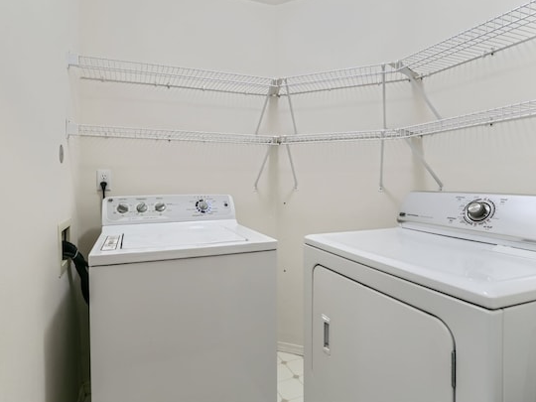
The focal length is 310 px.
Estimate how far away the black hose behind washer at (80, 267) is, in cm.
150.6
